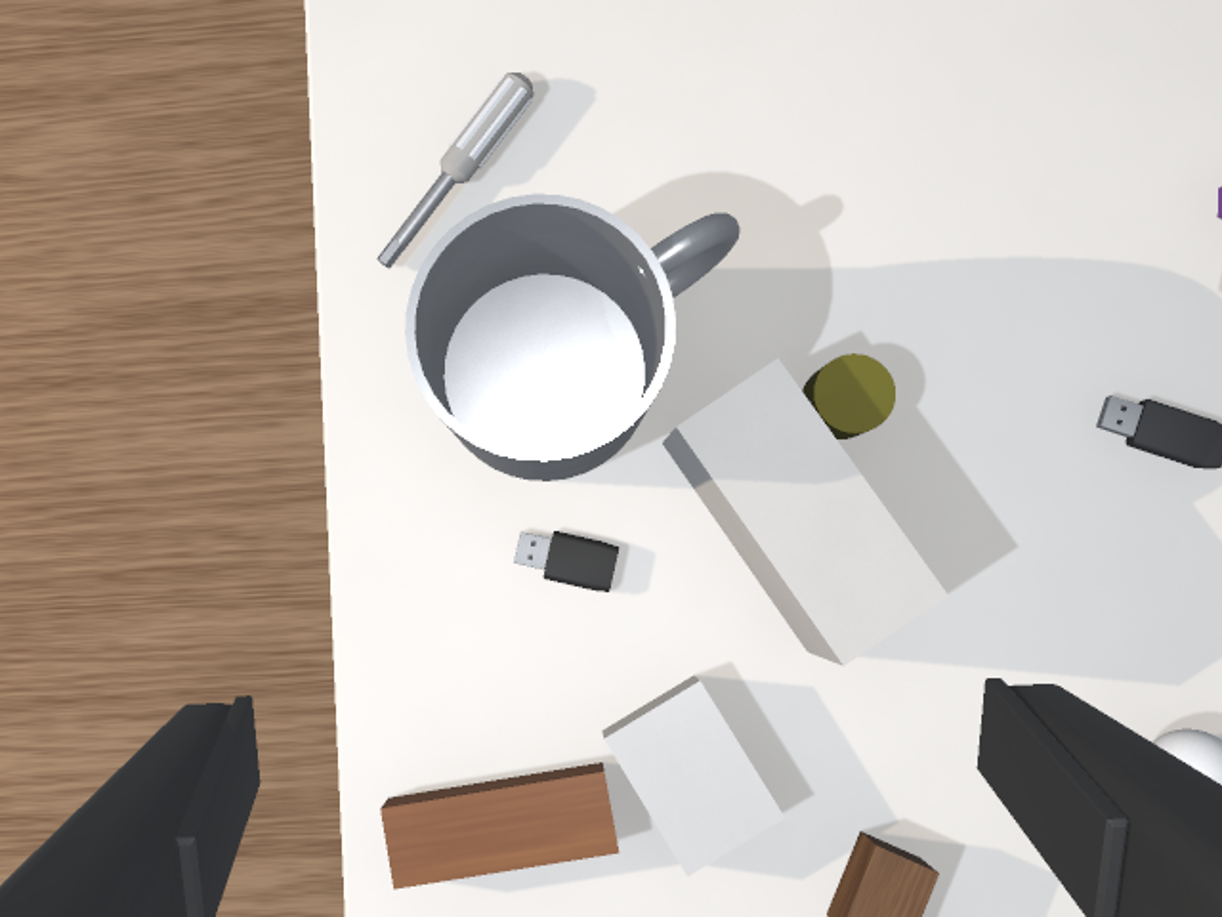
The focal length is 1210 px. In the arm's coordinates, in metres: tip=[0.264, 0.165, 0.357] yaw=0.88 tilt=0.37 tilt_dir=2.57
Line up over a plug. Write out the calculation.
Plug: pixel (569, 558)
Spot straight below the gripper: (575, 600)
Error right in the image: about -0.001 m
Error up in the image: about 0.015 m
Image right, in the arm's axes = (cos(yaw), sin(yaw)) = (cos(0.88), sin(0.88)) = (0.637, 0.771)
Image up, in the arm's axes = (-sin(yaw), cos(yaw)) = (-0.771, 0.637)
Move = error right * image right + error up * image up = -0.001 * (0.637, 0.771) + 0.015 * (-0.771, 0.637) = (-0.012, 0.009) m
Goal = tip + move = (0.264, 0.165) + (-0.012, 0.009) = (0.252, 0.174) m
Length of the move = sqrt((-0.012)^2 + 0.009^2) = 0.015 m
Lined up before moving (within 0.02 m)? 0.015 < 0.02, so yes
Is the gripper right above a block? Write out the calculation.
Block: pixel (692, 774)
Spot straight below the gripper: (575, 600)
Error right in the image: about 0.039 m
Error up in the image: about -0.063 m
Image right, in the arm's axes = (cos(yaw), sin(yaw)) = (cos(0.88), sin(0.88)) = (0.637, 0.771)
Image up, in the arm's axes = (-sin(yaw), cos(yaw)) = (-0.771, 0.637)
Move = error right * image right + error up * image up = 0.039 * (0.637, 0.771) + (-0.063) * (-0.771, 0.637) = (0.073, -0.010) m
Goal = tip + move = (0.264, 0.165) + (0.073, -0.010) = (0.337, 0.155) m
Length of the move = sqrt(0.073^2 + (-0.010)^2) = 0.074 m
Lined up (within 0.02 m)? 0.074 >= 0.02, so no
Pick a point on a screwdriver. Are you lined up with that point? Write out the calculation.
Screwdriver: pixel (466, 153)
Spot straight below the gripper: (575, 600)
Error right in the image: about -0.034 m
Error up in the image: about 0.169 m
Image right, in the arm's axes = (cos(yaw), sin(yaw)) = (cos(0.88), sin(0.88)) = (0.637, 0.771)
Image up, in the arm's axes = (-sin(yaw), cos(yaw)) = (-0.771, 0.637)
Move = error right * image right + error up * image up = -0.034 * (0.637, 0.771) + 0.169 * (-0.771, 0.637) = (-0.152, 0.081) m
Goal = tip + move = (0.264, 0.165) + (-0.152, 0.081) = (0.112, 0.246) m
Length of the move = sqrt((-0.152)^2 + 0.081^2) = 0.172 m
Lined up (within 0.02 m)? 0.172 >= 0.02, so no
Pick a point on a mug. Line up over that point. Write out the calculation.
Mug: pixel (550, 329)
Spot straight below the gripper: (575, 600)
Error right in the image: about -0.005 m
Error up in the image: about 0.102 m
Image right, in the arm's axes = (cos(yaw), sin(yaw)) = (cos(0.88), sin(0.88)) = (0.637, 0.771)
Image up, in the arm's axes = (-sin(yaw), cos(yaw)) = (-0.771, 0.637)
Move = error right * image right + error up * image up = -0.005 * (0.637, 0.771) + 0.102 * (-0.771, 0.637) = (-0.082, 0.061) m
Goal = tip + move = (0.264, 0.165) + (-0.082, 0.061) = (0.182, 0.226) m
Length of the move = sqrt((-0.082)^2 + 0.061^2) = 0.102 m
Lined up before moving (within 0.02 m)? 0.102 >= 0.02, so no
